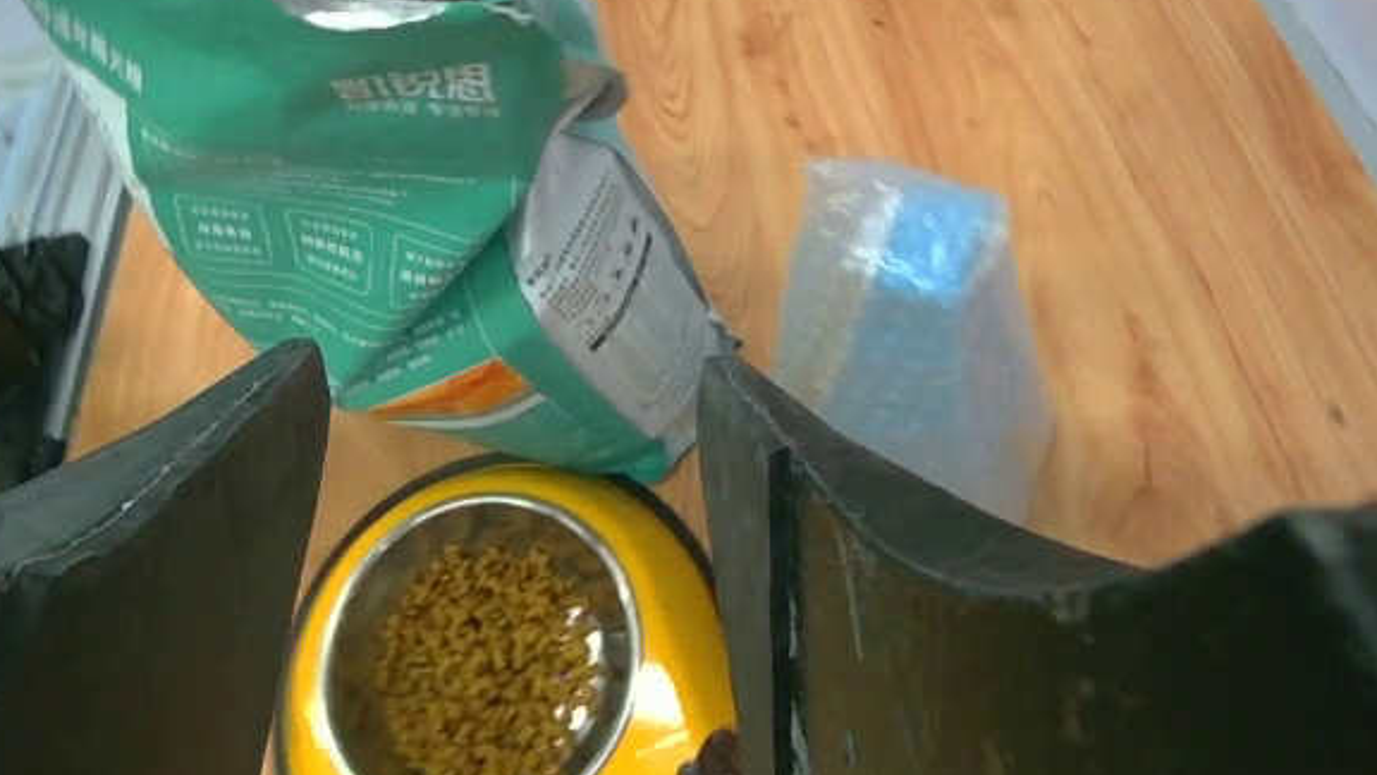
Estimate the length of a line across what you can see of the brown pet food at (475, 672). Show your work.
True span ≈ 9.6 cm
Endpoints: (376, 683), (588, 661)
Apparent span = √((588 − 376)² + (683 − 661)²) = 213 px
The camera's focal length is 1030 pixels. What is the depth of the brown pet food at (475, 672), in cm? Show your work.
Distance = focal length × true span / apparent span = 1030 × 9.6 / 213 = 46.4 cm
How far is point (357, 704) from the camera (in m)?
0.438
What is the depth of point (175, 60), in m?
0.278
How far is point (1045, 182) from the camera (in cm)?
54.1
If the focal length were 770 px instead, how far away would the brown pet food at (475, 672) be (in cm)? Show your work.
Distance = focal length × true span / apparent span = 770 × 9.6 / 213 = 34.7 cm
